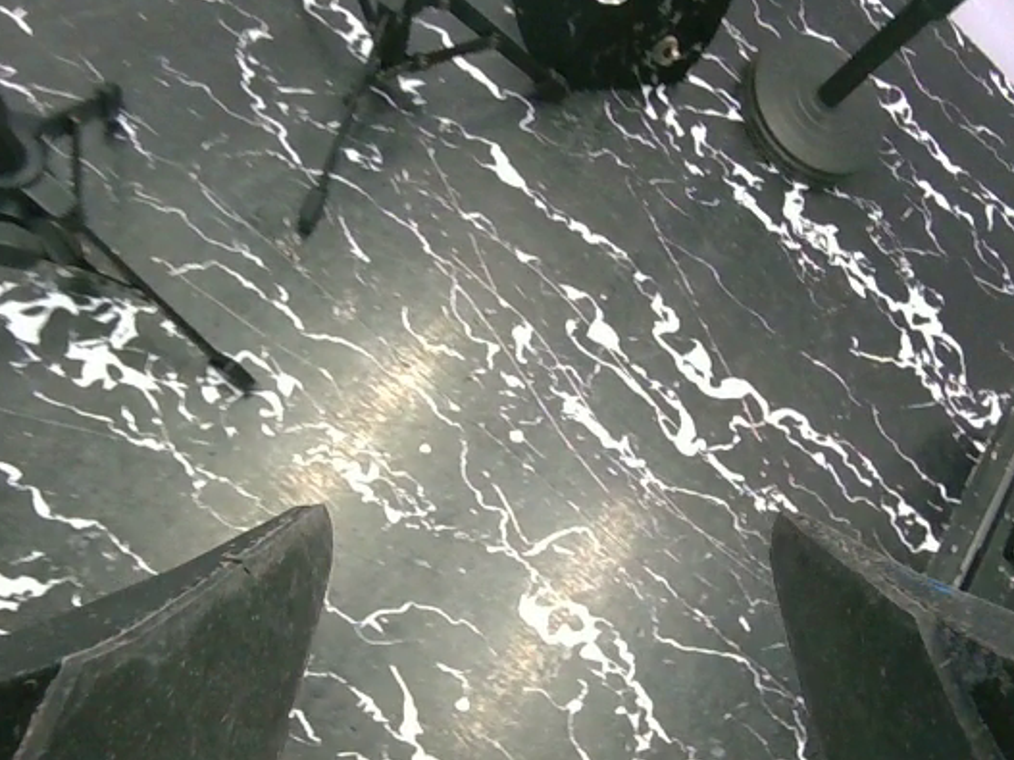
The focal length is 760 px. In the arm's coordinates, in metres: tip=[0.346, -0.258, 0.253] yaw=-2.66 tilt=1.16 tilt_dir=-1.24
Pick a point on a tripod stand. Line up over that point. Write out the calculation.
Tripod stand: at (391, 16)
Going straight down, the gripper lands at: (388, 589)
Offset right in the image ≈ -0.028 m
Offset up in the image ≈ 0.251 m
Image right, in the arm's axes = (cos(yaw), sin(yaw)) = (cos(-2.66), sin(-2.66)) = (-0.886, -0.463)
Image up, in the arm's axes = (-sin(yaw), cos(yaw)) = (0.463, -0.886)
Move = offset right × image right + offset up × image up = -0.028 × (-0.886, -0.463) + 0.251 × (0.463, -0.886) = (0.141, -0.209) m
New position = tip + move = (0.346, -0.258) + (0.141, -0.209) = (0.487, -0.467) m
Length of the move = √(0.141² + (-0.209)²) = 0.252 m
Lined up before moving (within 0.02 m)? 0.252 ≥ 0.02, so no
